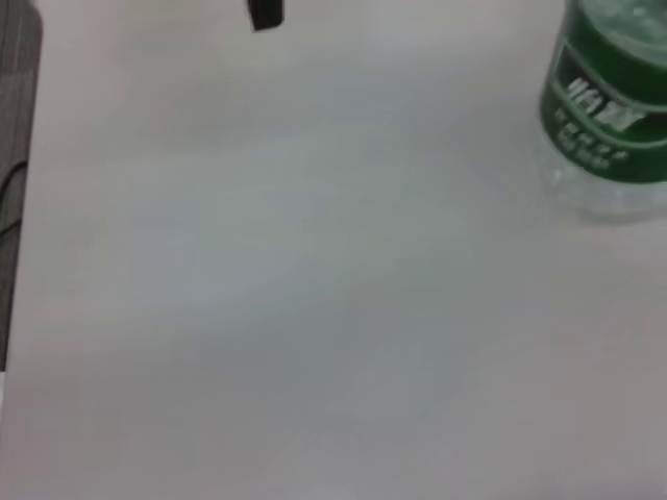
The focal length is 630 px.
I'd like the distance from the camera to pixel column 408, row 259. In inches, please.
9.0in.
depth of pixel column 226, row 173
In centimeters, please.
25.1cm.
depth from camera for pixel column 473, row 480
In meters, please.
0.195m.
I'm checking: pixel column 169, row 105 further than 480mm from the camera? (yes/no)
No.
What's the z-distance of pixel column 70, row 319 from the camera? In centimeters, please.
23.1cm.
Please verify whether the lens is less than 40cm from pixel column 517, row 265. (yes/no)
Yes.
